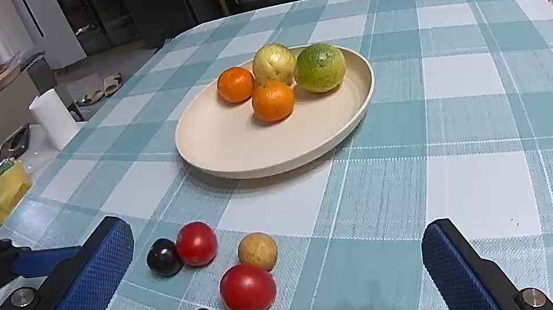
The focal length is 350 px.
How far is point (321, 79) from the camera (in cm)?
33.5
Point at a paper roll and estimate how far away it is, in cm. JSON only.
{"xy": [49, 110], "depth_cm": 67.4}
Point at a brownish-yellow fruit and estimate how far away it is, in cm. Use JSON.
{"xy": [256, 250], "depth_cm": 21.3}
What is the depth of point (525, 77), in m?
0.28
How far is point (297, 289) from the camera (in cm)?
20.3
